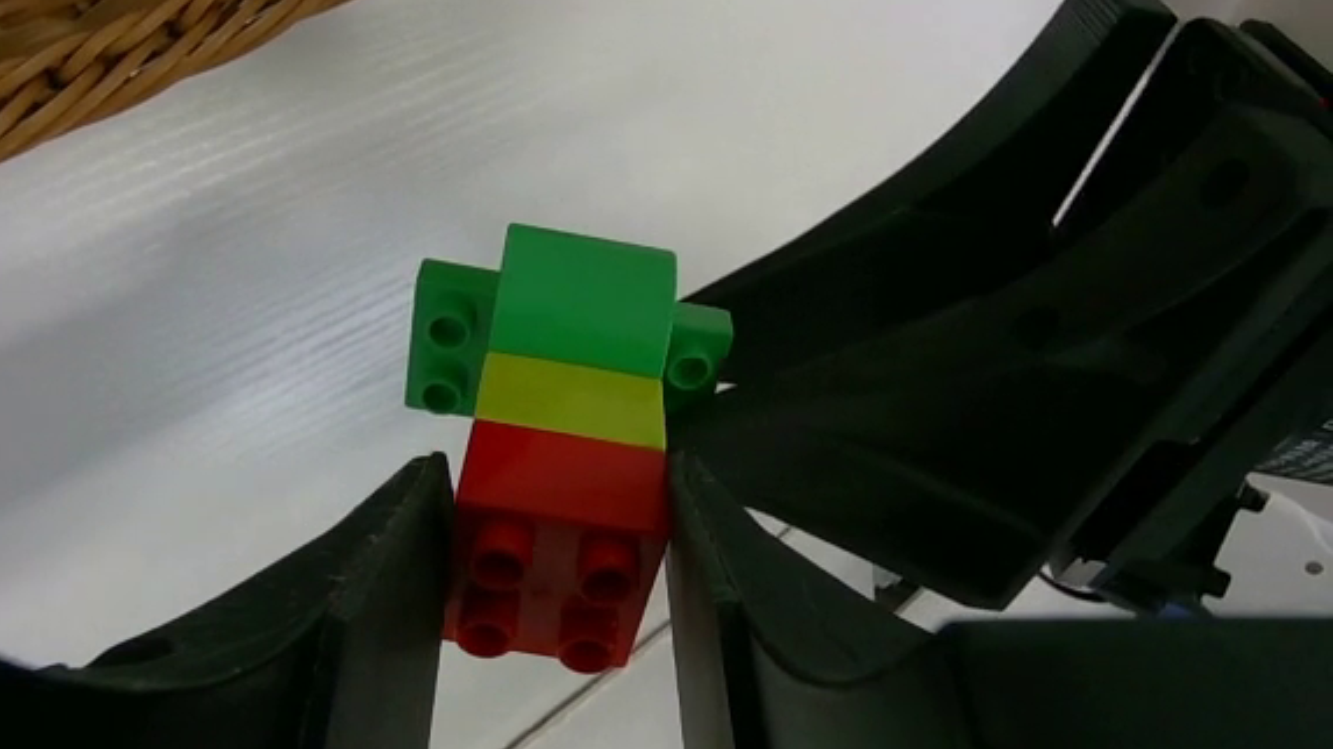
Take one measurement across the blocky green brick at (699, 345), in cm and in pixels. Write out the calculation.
Actual size: about 1.9 cm
Opposite edges: (690, 402), (706, 308)
Size in the image = sqrt((706 - 690)^2 + (402 - 308)^2) = 95 px
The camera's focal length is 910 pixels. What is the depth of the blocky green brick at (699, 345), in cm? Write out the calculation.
Depth = focal length * actual size / size in the image = 910 * 1.9 / 95 = 18.2 cm
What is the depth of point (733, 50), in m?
0.380
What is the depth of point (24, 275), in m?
0.241
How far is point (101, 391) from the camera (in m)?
0.261
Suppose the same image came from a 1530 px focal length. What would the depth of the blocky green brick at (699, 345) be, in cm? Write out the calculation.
Depth = focal length * actual size / size in the image = 1530 * 1.9 / 95 = 30.6 cm
